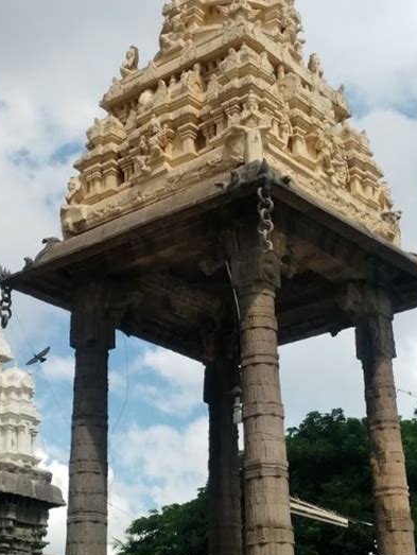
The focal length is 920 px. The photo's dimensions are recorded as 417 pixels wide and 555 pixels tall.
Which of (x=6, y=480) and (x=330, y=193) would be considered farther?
(x=6, y=480)

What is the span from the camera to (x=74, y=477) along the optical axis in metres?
14.4

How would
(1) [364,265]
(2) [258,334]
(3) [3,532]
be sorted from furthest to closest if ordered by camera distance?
1. (3) [3,532]
2. (1) [364,265]
3. (2) [258,334]

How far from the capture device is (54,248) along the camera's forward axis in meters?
15.8

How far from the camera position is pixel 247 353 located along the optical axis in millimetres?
13288

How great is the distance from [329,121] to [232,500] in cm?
725

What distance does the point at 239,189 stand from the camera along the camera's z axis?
13.1 m

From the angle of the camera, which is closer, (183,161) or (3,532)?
(183,161)

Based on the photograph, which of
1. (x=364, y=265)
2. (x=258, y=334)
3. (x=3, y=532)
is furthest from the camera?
(x=3, y=532)

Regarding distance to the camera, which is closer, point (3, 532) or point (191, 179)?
point (191, 179)

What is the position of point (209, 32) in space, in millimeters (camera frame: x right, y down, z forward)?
(20, -4657, 17435)

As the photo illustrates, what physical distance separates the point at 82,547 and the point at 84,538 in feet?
0.41

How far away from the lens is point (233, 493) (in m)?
17.1

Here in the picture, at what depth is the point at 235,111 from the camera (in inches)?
588

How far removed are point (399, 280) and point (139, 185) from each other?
493 cm

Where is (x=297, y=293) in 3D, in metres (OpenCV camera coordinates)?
(1.69, 0.30, 17.47)

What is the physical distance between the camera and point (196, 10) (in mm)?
17932

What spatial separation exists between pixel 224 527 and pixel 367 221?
613cm

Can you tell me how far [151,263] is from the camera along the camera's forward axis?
1541cm

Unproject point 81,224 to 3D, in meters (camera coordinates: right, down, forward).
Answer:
(-2.24, -0.93, 16.18)

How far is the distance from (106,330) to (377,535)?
5531 mm

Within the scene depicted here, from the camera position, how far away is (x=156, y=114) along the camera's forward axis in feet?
52.9

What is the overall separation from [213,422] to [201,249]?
4197mm
